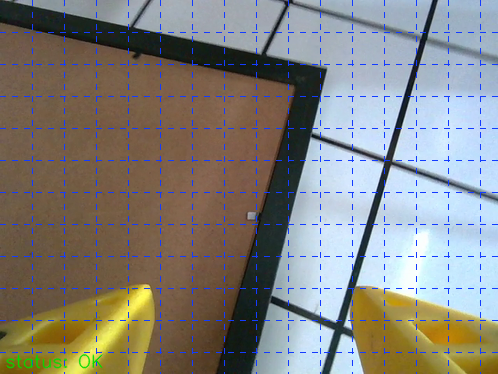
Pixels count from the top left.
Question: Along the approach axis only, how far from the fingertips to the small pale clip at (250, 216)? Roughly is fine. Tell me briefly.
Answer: Something like 0.08 m.

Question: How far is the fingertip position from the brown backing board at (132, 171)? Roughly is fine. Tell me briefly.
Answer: Looks like 0.12 m.

